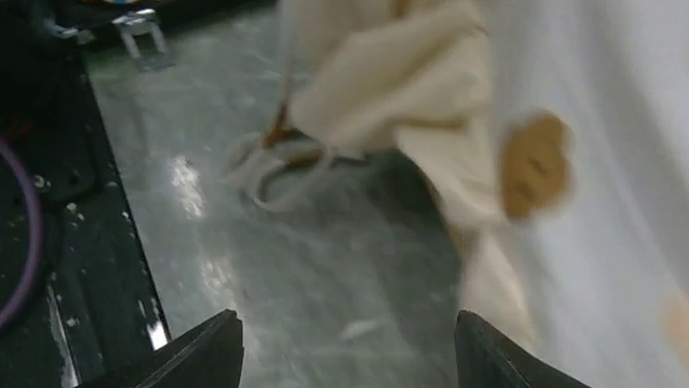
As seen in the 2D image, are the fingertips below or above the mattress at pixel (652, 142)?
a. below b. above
a. below
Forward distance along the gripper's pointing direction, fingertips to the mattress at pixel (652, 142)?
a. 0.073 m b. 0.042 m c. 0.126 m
b. 0.042 m
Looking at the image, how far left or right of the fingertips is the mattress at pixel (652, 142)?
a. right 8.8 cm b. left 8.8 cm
a. right 8.8 cm
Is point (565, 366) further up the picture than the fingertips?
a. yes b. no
b. no
